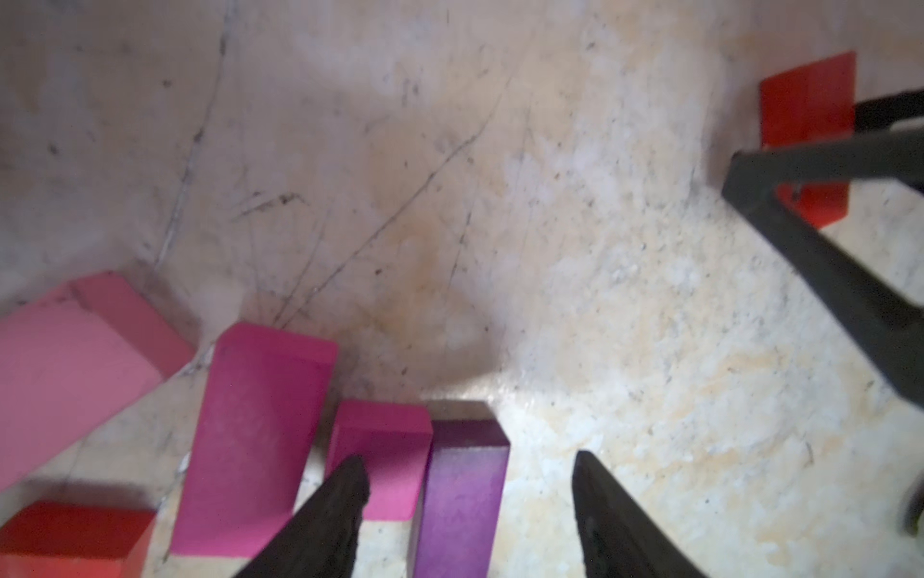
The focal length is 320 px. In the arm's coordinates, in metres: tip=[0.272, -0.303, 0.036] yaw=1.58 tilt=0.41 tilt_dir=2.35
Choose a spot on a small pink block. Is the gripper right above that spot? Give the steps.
Small pink block: at (385, 451)
Going straight down, the gripper lands at: (453, 439)
Offset right in the image ≈ -0.022 m
Offset up in the image ≈ 0.002 m
Image right, in the arm's axes = (cos(yaw), sin(yaw)) = (cos(1.58), sin(1.58)) = (-0.009, 1.000)
Image up, in the arm's axes = (-sin(yaw), cos(yaw)) = (-1.000, -0.009)
Move = offset right × image right + offset up × image up = -0.022 × (-0.009, 1.000) + 0.002 × (-1.000, -0.009) = (-0.002, -0.022) m
Target = tip + move = (0.272, -0.303) + (-0.002, -0.022) = (0.270, -0.325) m
Length of the move = √((-0.002)² + (-0.022)²) = 0.022 m
Lined up (within 0.02 m)? 0.022 ≥ 0.02, so no
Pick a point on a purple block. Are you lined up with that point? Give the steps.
Purple block: at (460, 500)
Going straight down, the gripper lands at: (453, 439)
Offset right in the image ≈ 0.002 m
Offset up in the image ≈ -0.022 m
Image right, in the arm's axes = (cos(yaw), sin(yaw)) = (cos(1.58), sin(1.58)) = (-0.009, 1.000)
Image up, in the arm's axes = (-sin(yaw), cos(yaw)) = (-1.000, -0.009)
Move = offset right × image right + offset up × image up = 0.002 × (-0.009, 1.000) + (-0.022) × (-1.000, -0.009) = (0.022, 0.002) m
Target = tip + move = (0.272, -0.303) + (0.022, 0.002) = (0.294, -0.301) m
Length of the move = √(0.022² + 0.002²) = 0.022 m
Lined up (within 0.02 m)? 0.022 ≥ 0.02, so no
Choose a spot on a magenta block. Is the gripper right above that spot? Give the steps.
Magenta block: at (249, 440)
Going straight down, the gripper lands at: (453, 439)
Offset right in the image ≈ -0.057 m
Offset up in the image ≈ 0.014 m
Image right, in the arm's axes = (cos(yaw), sin(yaw)) = (cos(1.58), sin(1.58)) = (-0.009, 1.000)
Image up, in the arm's axes = (-sin(yaw), cos(yaw)) = (-1.000, -0.009)
Move = offset right × image right + offset up × image up = -0.057 × (-0.009, 1.000) + 0.014 × (-1.000, -0.009) = (-0.013, -0.057) m
Target = tip + move = (0.272, -0.303) + (-0.013, -0.057) = (0.259, -0.360) m
Length of the move = √((-0.013)² + (-0.057)²) = 0.058 m
Lined up (within 0.02 m)? 0.058 ≥ 0.02, so no
